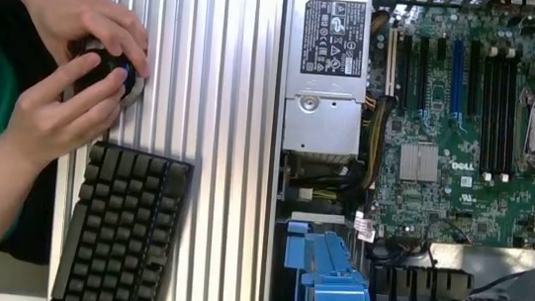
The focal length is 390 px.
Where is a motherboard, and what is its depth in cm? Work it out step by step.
Position in the image: (488, 143)
Edge pixels: (494, 245), (497, 4)
Size in pixels = sqrt((497 - 494)^2 + (245 - 4)^2) = 241 px
Actual size: about 28.7 cm
Distance from the camera = focal length * actual size / size in pixels = 390 * 28.7 / 241 = 46.4 cm
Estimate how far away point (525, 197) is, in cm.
45.7
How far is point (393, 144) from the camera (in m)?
0.460
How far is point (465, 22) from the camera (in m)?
0.465
